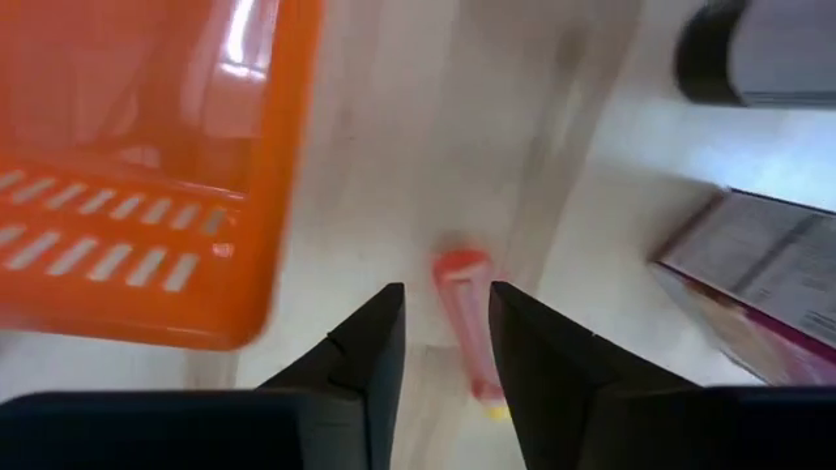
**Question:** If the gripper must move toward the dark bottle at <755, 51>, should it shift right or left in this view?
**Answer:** right

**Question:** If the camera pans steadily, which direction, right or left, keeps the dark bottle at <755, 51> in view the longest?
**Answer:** right

